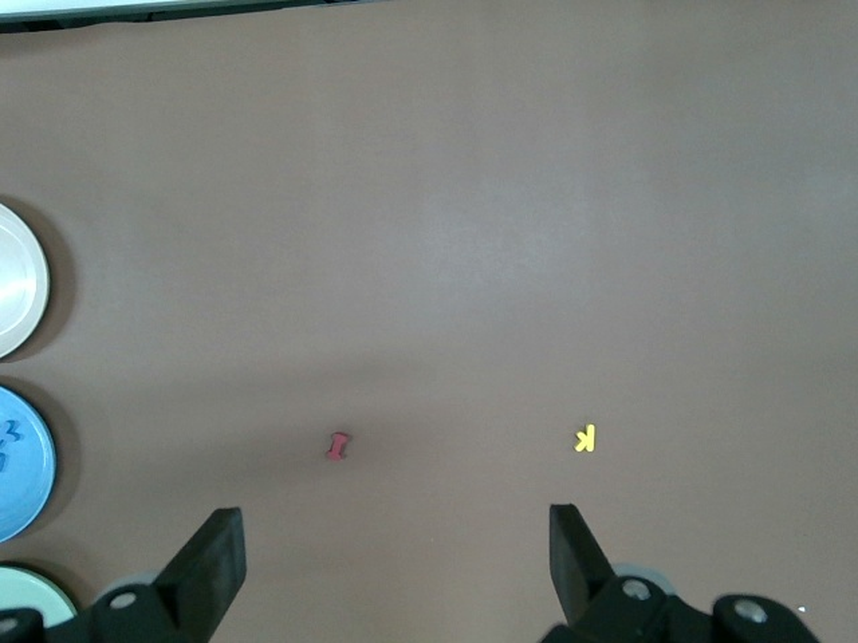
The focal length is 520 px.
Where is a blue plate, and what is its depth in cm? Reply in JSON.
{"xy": [28, 458], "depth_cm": 61.0}
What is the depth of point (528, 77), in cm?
60.9
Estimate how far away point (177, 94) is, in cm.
59.9
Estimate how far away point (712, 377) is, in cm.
63.9
